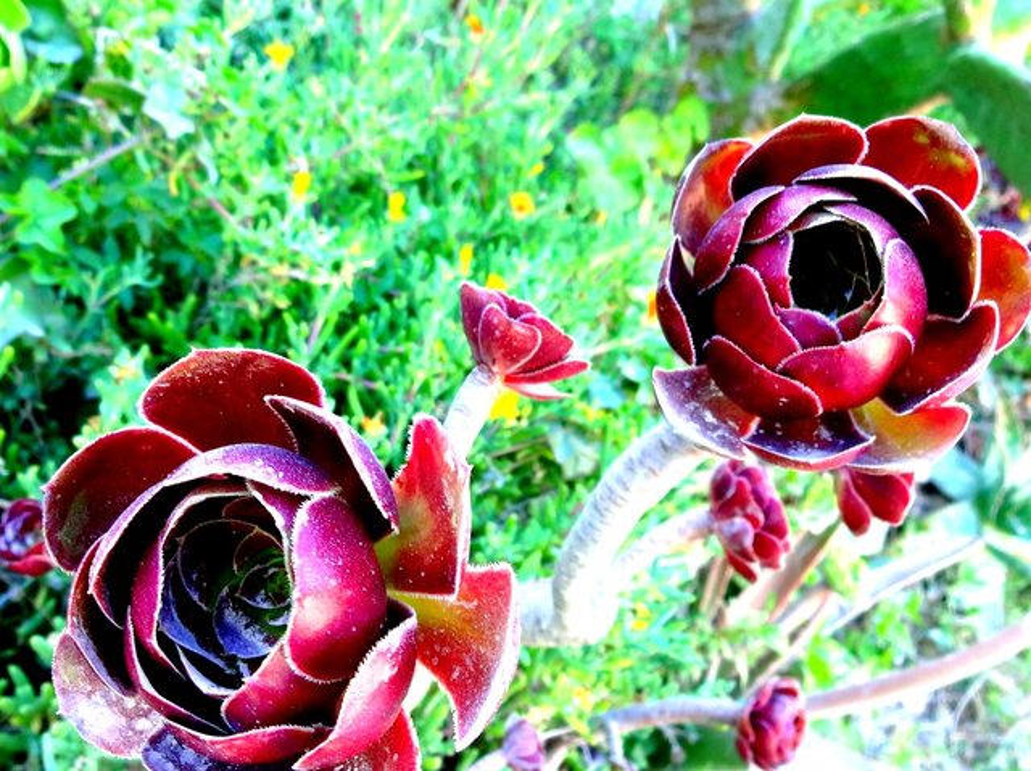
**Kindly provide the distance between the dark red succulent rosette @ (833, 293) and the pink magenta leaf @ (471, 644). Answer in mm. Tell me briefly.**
Around 182 mm.

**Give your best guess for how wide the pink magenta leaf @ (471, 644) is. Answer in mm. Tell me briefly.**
Best guess: 32 mm.

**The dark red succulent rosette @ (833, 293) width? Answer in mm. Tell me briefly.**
About 133 mm across.

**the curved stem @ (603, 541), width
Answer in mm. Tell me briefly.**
20 mm wide.

